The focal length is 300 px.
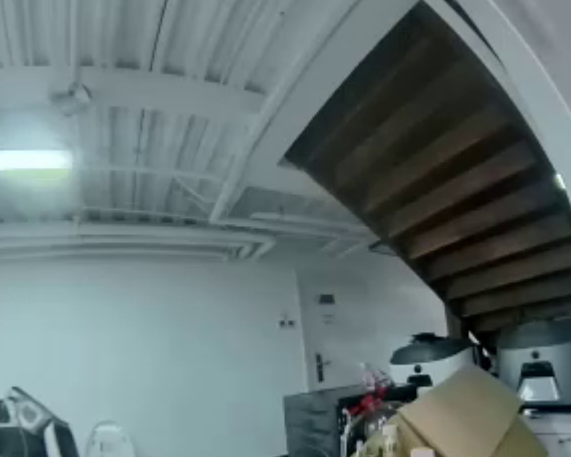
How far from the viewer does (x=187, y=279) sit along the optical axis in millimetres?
2885

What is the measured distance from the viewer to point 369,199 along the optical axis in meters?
2.392

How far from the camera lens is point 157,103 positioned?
5.513 feet

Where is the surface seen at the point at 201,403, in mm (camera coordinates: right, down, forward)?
(-774, 1548, 2334)

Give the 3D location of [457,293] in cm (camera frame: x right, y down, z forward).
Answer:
(161.6, 51.2, 261.2)

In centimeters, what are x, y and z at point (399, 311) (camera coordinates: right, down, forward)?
(170.5, 114.0, 422.6)

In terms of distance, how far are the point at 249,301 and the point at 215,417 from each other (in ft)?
4.122

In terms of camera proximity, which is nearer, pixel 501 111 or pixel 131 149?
pixel 501 111

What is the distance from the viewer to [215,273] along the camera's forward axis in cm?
307.1

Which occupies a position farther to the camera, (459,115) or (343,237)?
(343,237)

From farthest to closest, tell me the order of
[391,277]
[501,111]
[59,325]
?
[391,277]
[59,325]
[501,111]

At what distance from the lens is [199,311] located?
2.780m

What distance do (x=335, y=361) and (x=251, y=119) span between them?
273.5 centimetres

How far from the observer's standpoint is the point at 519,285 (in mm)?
2287

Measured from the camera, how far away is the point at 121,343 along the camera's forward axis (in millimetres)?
2271

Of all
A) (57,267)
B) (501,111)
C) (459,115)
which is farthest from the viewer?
(57,267)

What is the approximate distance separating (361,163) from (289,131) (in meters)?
0.547

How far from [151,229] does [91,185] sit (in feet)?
2.038

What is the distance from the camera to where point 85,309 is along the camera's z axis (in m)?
2.269

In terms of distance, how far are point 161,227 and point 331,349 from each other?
2.330 meters

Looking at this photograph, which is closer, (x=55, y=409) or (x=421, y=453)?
(x=421, y=453)

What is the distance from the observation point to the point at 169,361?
2.395 m

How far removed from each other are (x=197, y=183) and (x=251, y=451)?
100.37 inches
